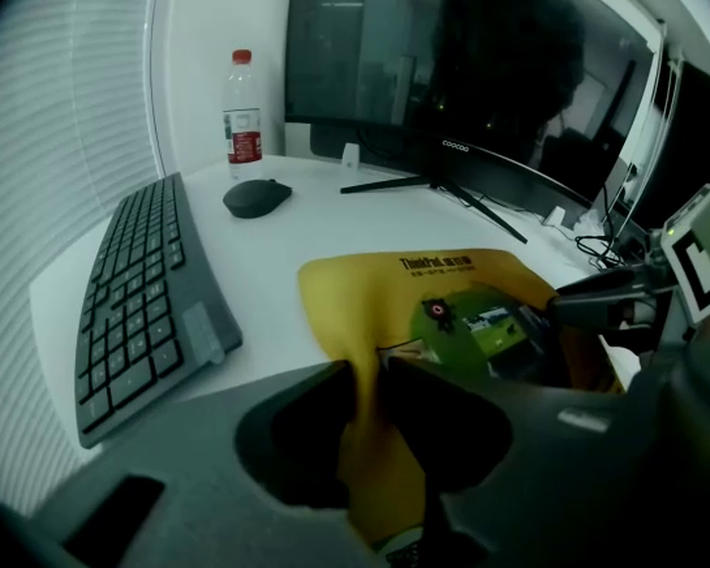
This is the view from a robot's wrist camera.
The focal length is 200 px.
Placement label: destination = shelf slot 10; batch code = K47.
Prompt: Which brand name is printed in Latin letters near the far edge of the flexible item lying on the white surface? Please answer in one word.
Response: ThinkPad

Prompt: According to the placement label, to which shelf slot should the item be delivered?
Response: Shelf slot 10

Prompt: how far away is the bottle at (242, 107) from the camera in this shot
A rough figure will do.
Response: 21 centimetres.

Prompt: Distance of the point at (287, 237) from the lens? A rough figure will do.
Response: 20 centimetres.

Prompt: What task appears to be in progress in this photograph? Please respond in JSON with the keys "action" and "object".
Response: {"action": "gripping and manipulating", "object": "yellow flexible sheet-like item"}

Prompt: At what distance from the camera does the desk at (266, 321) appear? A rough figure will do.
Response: 13 centimetres.

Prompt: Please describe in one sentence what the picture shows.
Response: A dark gripper holds a yellow printed flexible item on a white desk, with a keyboard, a mouse, a bottle with a red cap and a black monitor nearby, and another robotic gripper at the right.

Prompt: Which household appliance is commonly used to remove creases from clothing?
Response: A clothes iron

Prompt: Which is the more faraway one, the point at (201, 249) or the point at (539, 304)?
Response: The point at (539, 304).

